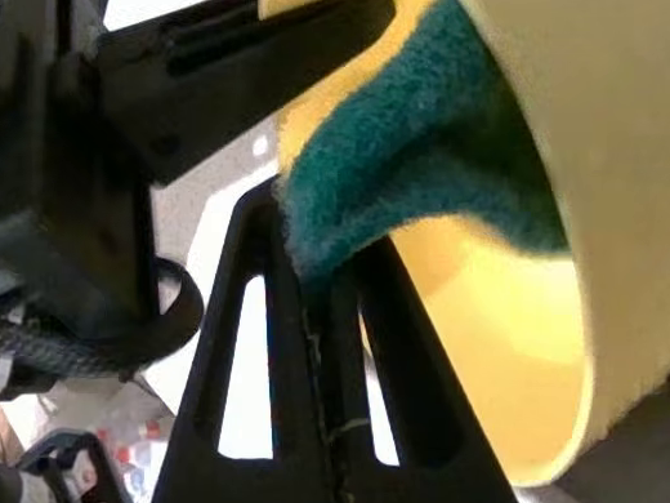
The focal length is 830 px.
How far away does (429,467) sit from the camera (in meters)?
0.09

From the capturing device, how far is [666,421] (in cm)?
42.4

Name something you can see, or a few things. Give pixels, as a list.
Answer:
- sponge (415, 145)

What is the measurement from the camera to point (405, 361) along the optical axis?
0.321ft

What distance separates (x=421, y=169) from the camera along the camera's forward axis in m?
0.11
